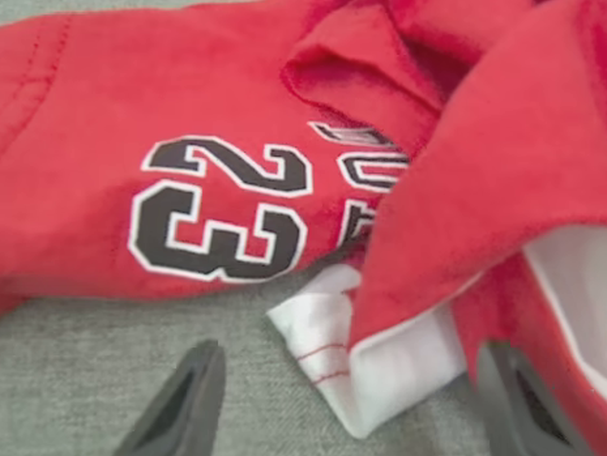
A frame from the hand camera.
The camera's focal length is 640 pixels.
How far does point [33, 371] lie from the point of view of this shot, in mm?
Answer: 113mm or so.
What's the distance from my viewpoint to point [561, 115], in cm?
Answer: About 10.7cm.
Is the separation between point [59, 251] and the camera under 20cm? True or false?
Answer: true
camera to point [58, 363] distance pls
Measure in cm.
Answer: Around 11.5cm.
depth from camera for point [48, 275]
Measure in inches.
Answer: Somewhere near 4.2in.
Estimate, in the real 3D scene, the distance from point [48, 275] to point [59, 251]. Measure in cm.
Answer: Somewhere around 0.5cm.
